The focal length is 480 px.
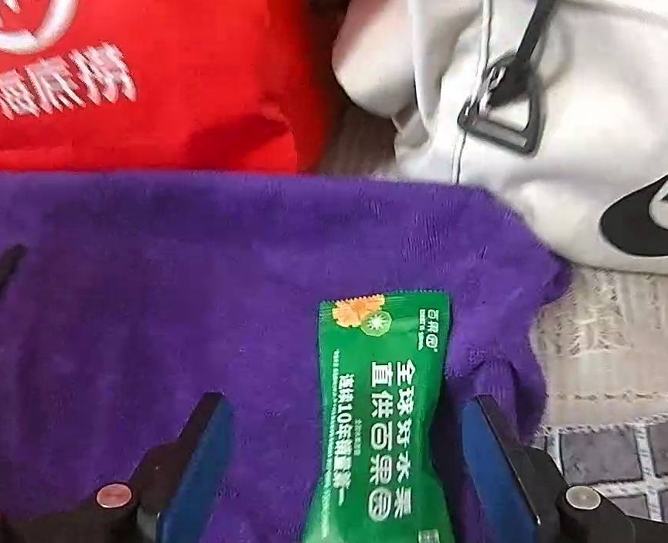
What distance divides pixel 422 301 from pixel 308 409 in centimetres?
6.1

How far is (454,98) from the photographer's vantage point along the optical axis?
17.6 cm

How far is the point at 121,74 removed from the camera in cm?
17.8

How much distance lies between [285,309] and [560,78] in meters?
0.14

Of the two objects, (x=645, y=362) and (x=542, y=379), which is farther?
(x=645, y=362)

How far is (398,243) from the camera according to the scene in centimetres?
19.7

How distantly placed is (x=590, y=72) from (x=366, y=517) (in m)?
0.17

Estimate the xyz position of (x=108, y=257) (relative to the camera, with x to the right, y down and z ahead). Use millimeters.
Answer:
(-116, -7, 227)

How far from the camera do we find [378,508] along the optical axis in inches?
5.61

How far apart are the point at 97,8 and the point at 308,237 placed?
0.444ft

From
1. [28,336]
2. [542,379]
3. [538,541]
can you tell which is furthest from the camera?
[28,336]

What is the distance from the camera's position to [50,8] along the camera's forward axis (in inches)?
5.90

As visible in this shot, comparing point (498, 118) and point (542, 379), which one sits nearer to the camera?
point (542, 379)

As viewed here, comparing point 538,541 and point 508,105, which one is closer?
point 538,541

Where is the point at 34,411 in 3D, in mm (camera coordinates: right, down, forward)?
(-138, 63, 181)

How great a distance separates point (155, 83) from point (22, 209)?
0.13 metres

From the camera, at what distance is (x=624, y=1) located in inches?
4.73

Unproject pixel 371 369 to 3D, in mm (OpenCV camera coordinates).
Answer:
(14, 36, 173)

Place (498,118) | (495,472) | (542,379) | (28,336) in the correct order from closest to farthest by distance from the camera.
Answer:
(495,472) → (542,379) → (498,118) → (28,336)

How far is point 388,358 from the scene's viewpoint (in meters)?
0.17

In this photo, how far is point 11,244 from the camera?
24.3cm

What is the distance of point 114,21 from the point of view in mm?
156

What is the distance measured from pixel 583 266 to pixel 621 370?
0.182 feet
